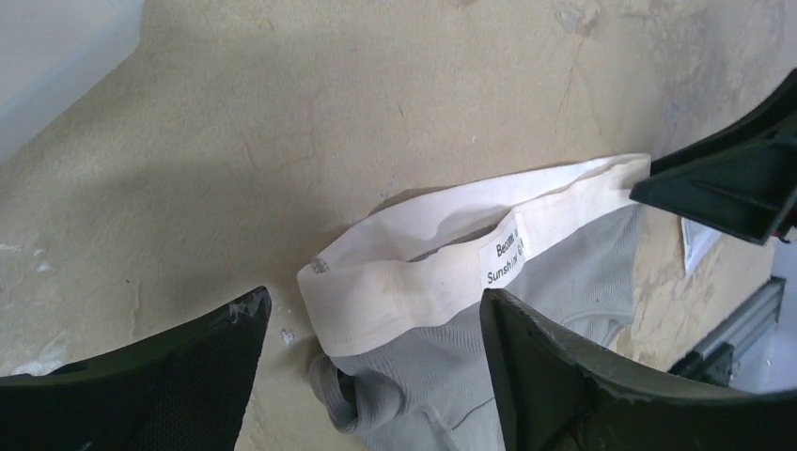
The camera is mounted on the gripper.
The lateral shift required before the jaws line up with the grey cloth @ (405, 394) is 8 mm to the right.
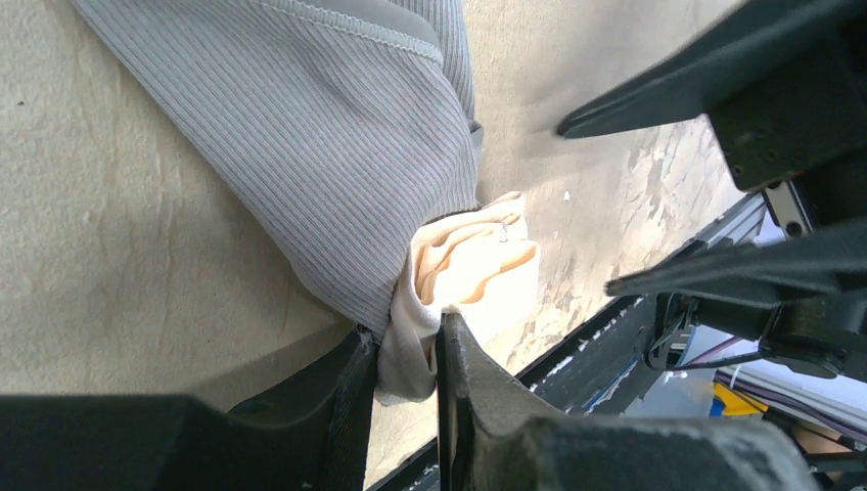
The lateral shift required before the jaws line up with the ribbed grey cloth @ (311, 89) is 22 mm to the left.
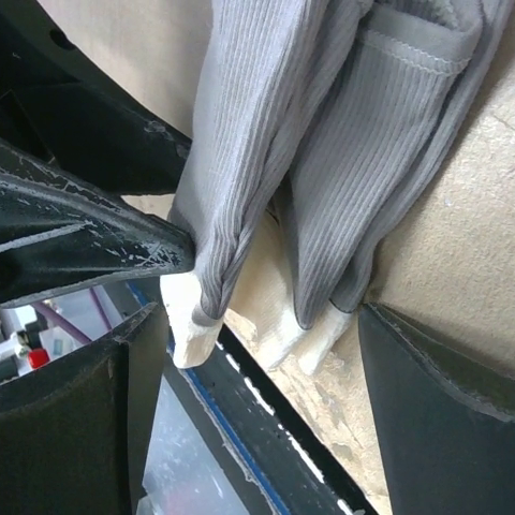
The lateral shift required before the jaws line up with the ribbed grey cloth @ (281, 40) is 4 mm to the right.
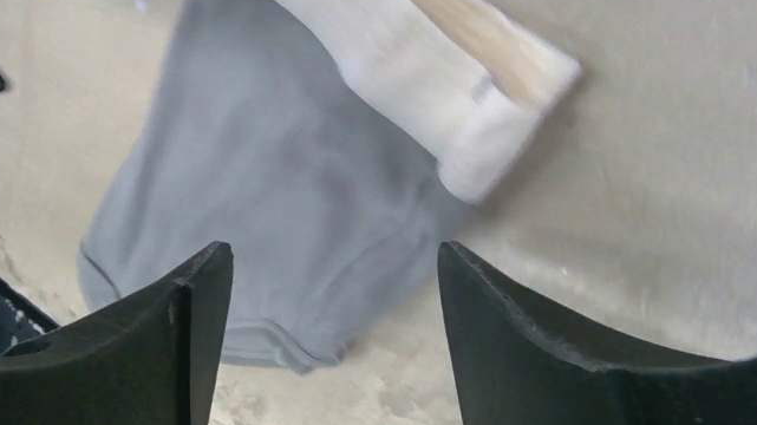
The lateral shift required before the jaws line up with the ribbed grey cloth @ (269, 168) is 29 mm to the left.
